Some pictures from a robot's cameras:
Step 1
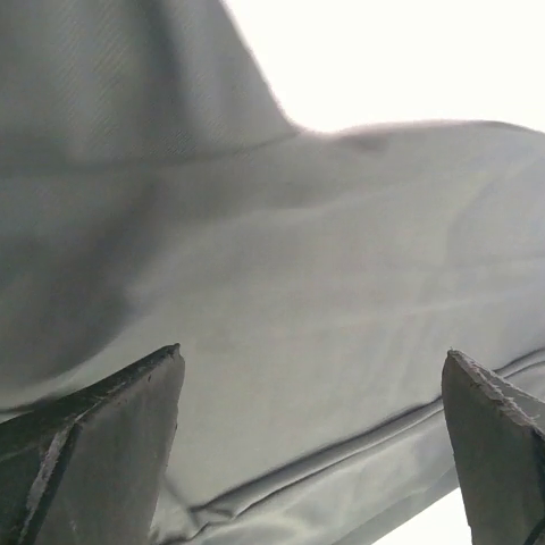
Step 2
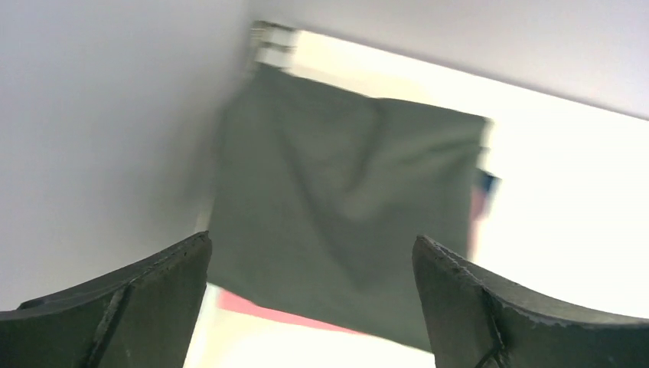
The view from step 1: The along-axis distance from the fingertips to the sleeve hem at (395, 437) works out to 5.1cm.
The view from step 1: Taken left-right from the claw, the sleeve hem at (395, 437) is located 4.5cm to the right.
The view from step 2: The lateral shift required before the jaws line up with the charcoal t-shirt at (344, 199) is 2.1cm to the right.
